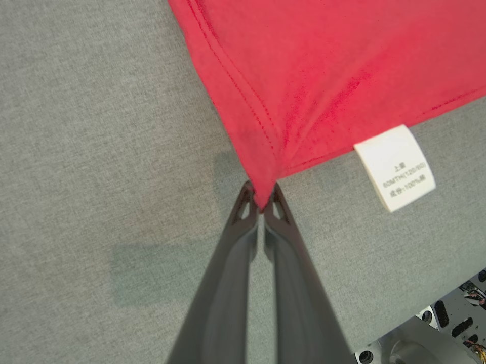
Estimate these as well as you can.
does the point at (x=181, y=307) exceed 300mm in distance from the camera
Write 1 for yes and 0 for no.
0
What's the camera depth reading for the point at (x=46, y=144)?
about 167mm
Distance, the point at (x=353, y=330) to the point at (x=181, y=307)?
about 154mm
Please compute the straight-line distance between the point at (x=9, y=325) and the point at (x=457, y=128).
about 392mm
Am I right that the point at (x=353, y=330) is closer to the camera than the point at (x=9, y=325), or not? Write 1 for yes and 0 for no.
0
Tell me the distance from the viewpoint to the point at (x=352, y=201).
about 198mm
